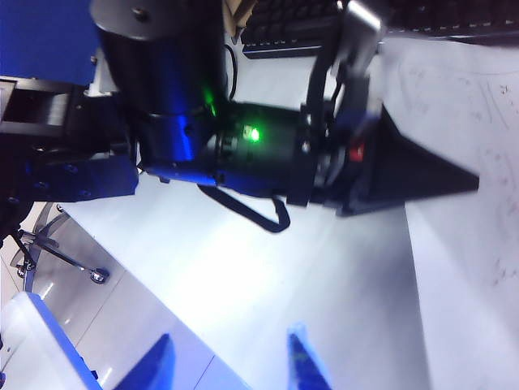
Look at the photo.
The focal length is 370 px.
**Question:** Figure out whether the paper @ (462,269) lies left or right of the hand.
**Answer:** The paper @ (462,269)? right.

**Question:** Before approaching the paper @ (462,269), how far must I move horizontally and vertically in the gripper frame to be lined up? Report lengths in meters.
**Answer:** Shift 0.145 meters to the right and 0.098 meters down.

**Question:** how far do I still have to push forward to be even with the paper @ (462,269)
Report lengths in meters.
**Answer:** 0.134 meters ahead.

